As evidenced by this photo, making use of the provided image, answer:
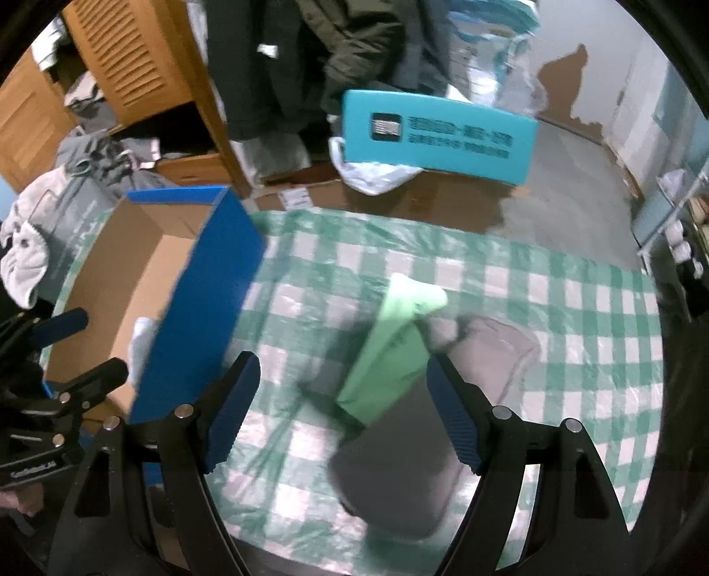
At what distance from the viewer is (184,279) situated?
200 mm

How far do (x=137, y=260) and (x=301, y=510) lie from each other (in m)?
0.410

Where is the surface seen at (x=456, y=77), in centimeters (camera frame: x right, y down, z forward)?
(19.4, -35.9, 33.7)

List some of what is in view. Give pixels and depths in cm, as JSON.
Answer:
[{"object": "folded light-green cloth", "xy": [392, 350], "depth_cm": 25.6}, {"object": "grey slipper", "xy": [399, 479], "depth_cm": 16.4}]

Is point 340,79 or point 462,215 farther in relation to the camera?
point 462,215

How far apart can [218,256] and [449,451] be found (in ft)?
0.869

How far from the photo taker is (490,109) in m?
0.333

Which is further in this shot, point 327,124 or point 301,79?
point 327,124

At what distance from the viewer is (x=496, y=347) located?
0.656 ft

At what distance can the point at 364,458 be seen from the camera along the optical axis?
0.574 feet

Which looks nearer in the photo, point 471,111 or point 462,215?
point 471,111

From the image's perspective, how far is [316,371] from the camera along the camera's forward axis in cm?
26.4

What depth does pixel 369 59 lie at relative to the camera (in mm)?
321

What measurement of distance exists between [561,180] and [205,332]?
4.248 feet

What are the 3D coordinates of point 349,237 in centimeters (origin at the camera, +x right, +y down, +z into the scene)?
(0.7, -5.7, 31.8)

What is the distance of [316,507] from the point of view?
7.87 inches

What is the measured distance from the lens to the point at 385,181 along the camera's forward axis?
1.492 feet

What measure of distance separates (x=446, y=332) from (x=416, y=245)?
4.11 inches
